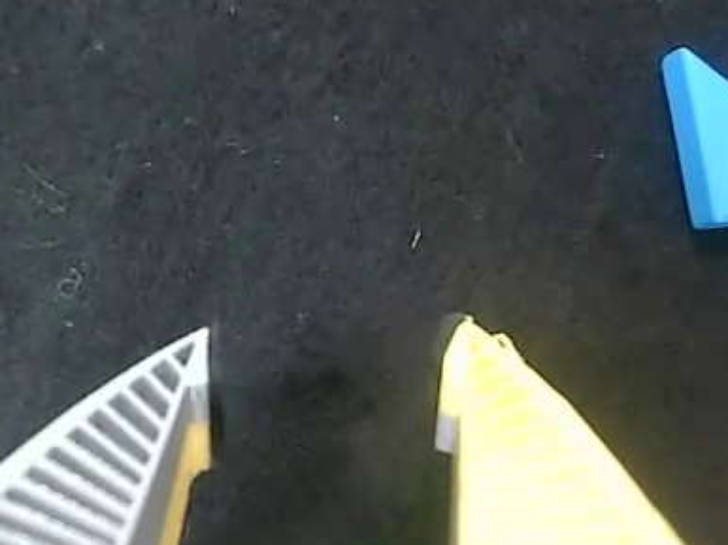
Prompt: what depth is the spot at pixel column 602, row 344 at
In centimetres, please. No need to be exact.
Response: 17 centimeters.

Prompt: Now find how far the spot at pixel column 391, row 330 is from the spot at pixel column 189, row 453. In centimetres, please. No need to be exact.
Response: 5 centimeters.

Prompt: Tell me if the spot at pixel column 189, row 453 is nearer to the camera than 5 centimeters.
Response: Nope.

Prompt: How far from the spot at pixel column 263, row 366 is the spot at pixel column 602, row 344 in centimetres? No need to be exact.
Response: 6 centimeters.

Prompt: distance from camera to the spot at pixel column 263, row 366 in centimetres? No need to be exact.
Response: 15 centimeters.

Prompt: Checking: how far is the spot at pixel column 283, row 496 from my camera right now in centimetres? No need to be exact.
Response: 15 centimeters.

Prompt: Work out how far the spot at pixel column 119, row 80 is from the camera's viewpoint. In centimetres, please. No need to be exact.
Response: 15 centimeters.

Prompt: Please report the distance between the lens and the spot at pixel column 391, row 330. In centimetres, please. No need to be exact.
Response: 16 centimeters.

